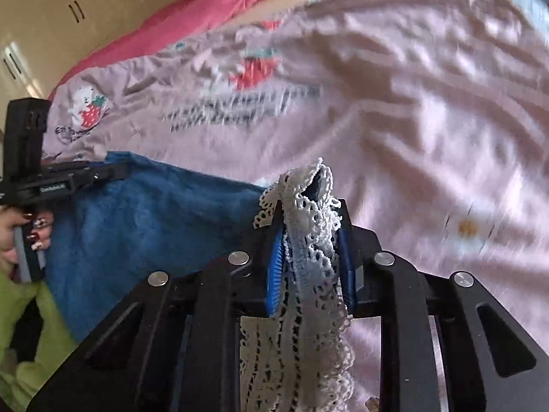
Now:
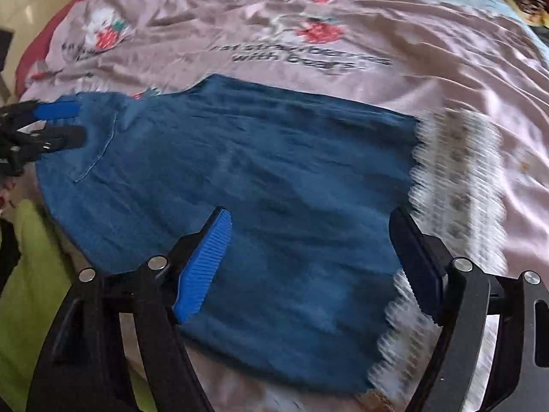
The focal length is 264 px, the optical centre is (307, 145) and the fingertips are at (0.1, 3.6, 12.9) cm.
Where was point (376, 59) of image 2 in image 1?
[302, 93]
